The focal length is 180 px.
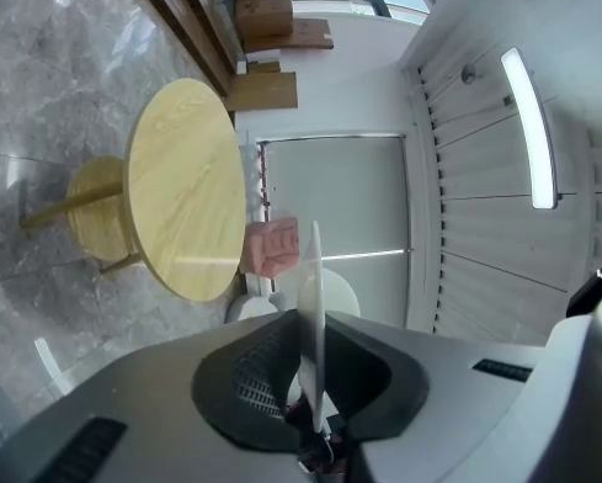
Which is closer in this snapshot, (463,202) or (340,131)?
(463,202)

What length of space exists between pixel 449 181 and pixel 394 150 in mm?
859

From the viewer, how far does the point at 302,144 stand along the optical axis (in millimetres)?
2231

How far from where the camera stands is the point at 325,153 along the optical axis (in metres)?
2.247

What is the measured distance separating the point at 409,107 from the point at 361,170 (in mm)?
1202

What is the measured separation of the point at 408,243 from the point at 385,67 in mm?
2614

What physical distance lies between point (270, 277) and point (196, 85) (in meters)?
1.748

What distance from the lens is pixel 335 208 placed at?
2.341 m

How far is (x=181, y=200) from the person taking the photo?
1.105 ft

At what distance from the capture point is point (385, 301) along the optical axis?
99.16 inches

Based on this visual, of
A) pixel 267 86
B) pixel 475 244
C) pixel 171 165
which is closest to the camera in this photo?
pixel 171 165

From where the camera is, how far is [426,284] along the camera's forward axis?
221.8 centimetres

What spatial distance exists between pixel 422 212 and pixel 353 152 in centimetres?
122.4

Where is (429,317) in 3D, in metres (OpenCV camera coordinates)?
(1.799, 1.122, 2.282)

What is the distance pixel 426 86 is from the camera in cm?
175.6

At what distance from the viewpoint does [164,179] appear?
0.277 metres

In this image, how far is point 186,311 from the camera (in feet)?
4.111

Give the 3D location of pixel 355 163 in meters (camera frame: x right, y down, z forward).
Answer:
(0.720, -1.027, 2.263)

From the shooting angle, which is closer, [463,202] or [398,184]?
[463,202]

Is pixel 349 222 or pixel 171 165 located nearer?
pixel 171 165

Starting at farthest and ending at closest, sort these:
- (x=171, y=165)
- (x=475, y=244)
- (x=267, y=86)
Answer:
(x=267, y=86) → (x=475, y=244) → (x=171, y=165)

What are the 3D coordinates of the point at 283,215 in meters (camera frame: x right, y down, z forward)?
(-0.222, -0.336, 2.347)

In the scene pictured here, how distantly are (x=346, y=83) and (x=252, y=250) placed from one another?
246.6cm
